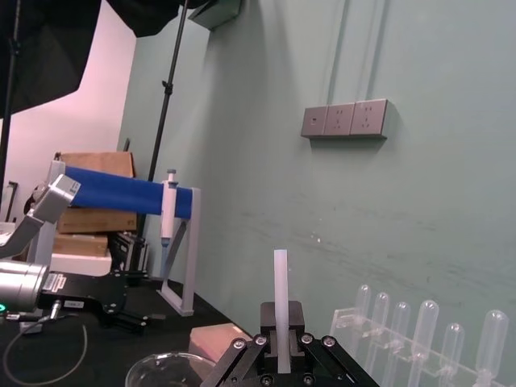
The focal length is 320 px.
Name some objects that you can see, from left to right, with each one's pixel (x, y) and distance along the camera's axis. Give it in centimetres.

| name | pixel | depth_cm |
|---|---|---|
| cardboard box | [74, 220] | 167.1 |
| cardboard box | [86, 265] | 157.1 |
| cardboard box | [91, 245] | 164.4 |
| cardboard box | [115, 163] | 171.3 |
| clear glass dish | [169, 369] | 31.0 |
| clear plastic test tube | [363, 297] | 33.2 |
| white pipette | [364, 294] | 33.1 |
| wall power socket | [364, 118] | 78.6 |
| clear test tube rack | [380, 342] | 30.5 |
| white pipette | [380, 309] | 31.4 |
| white pipette | [401, 313] | 29.3 |
| white pipette | [425, 328] | 27.3 |
| white pipette | [454, 335] | 25.5 |
| white pipette | [496, 323] | 24.2 |

